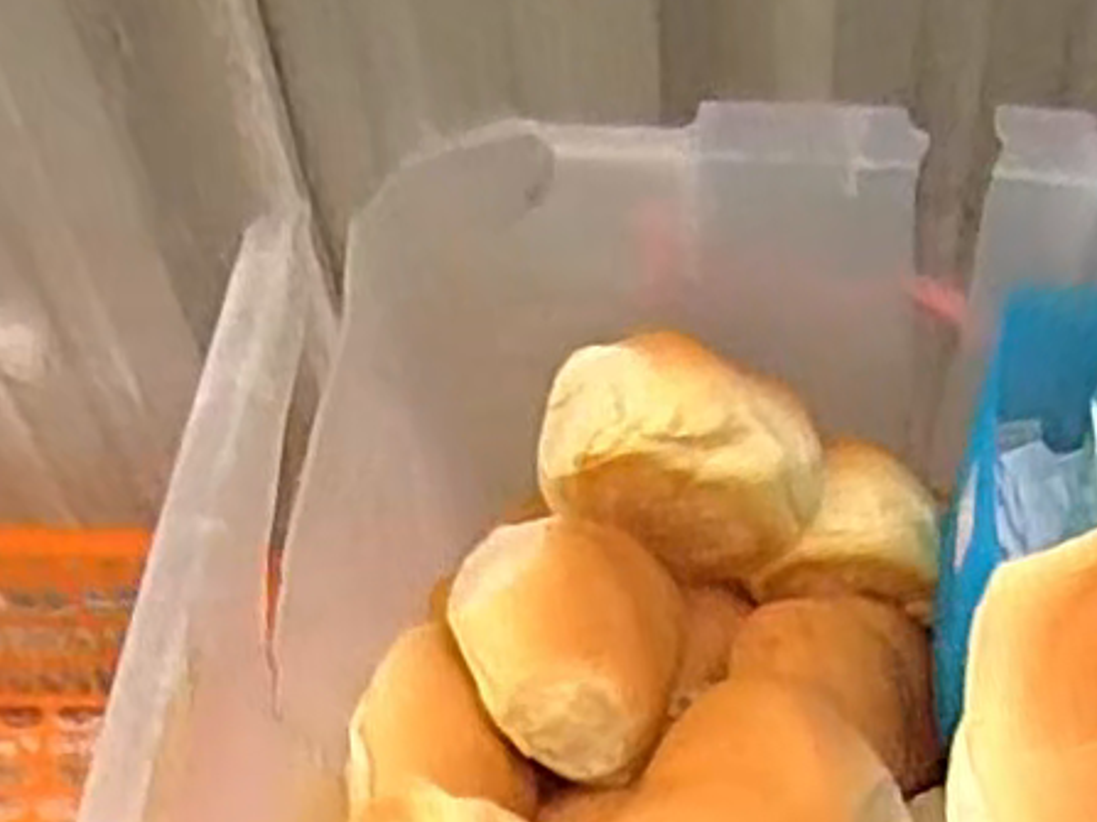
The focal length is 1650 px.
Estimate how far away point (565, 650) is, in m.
0.442
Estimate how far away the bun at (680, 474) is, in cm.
51.9
